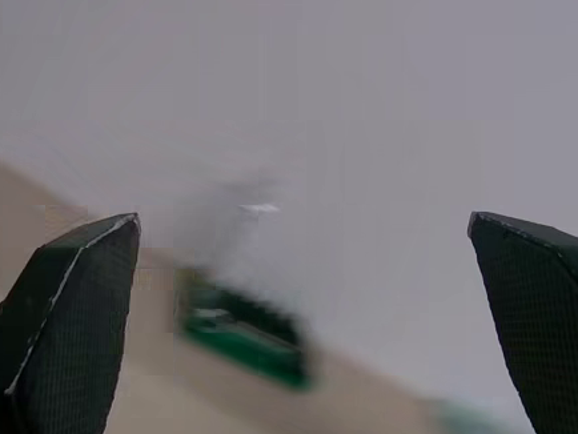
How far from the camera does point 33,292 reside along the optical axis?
0.216 ft

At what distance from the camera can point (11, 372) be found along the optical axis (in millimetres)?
57

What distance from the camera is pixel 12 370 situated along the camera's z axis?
0.057 metres

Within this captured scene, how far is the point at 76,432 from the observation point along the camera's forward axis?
0.070 meters

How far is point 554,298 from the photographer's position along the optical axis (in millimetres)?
77

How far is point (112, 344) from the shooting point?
0.283ft

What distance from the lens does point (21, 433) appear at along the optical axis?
2.28 inches

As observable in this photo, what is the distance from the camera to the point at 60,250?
0.074 m
